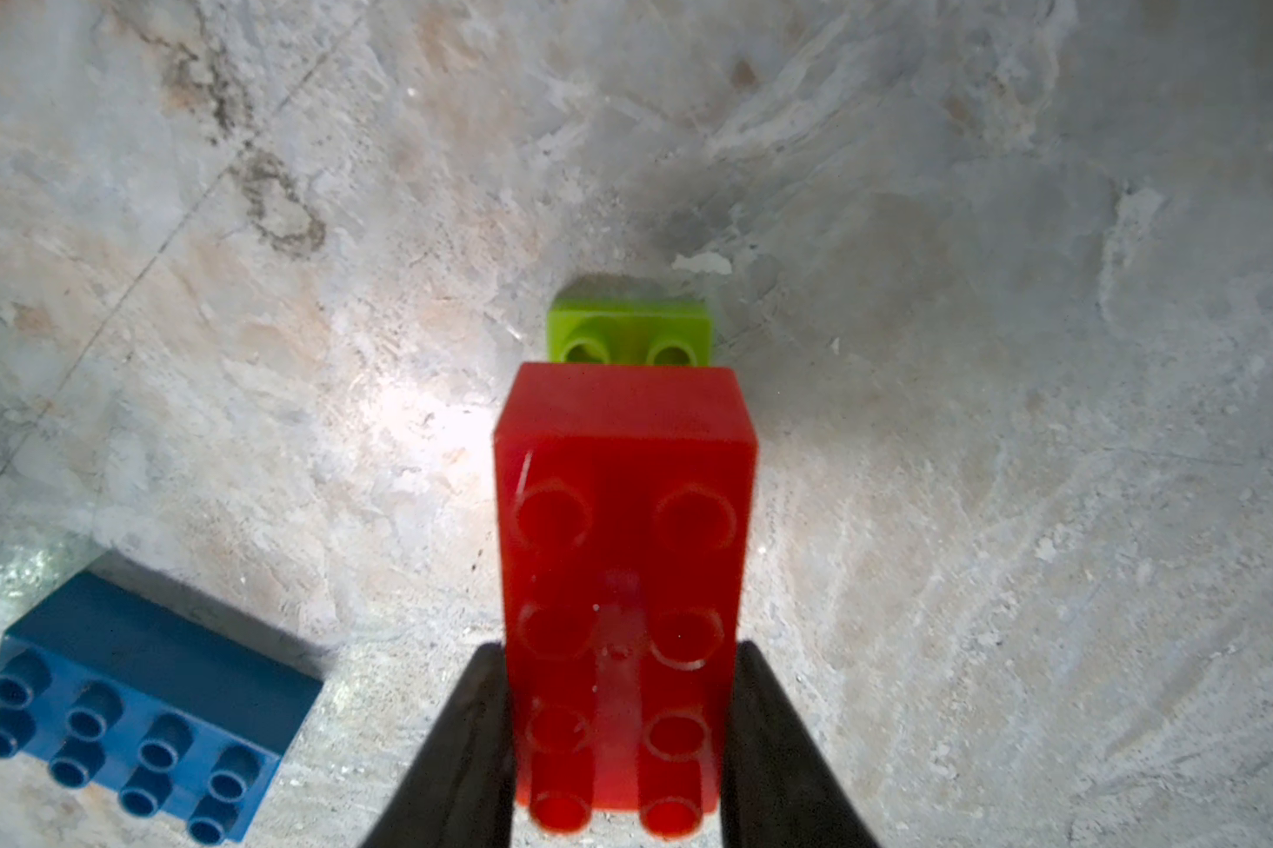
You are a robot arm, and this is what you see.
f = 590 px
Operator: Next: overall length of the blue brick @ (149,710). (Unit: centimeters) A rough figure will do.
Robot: Around 6 cm
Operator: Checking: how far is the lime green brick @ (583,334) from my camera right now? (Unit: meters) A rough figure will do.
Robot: Around 0.11 m
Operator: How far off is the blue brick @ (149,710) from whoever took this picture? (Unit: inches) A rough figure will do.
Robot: Around 5 in
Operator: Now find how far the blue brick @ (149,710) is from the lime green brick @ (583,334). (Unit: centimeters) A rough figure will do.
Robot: Around 12 cm
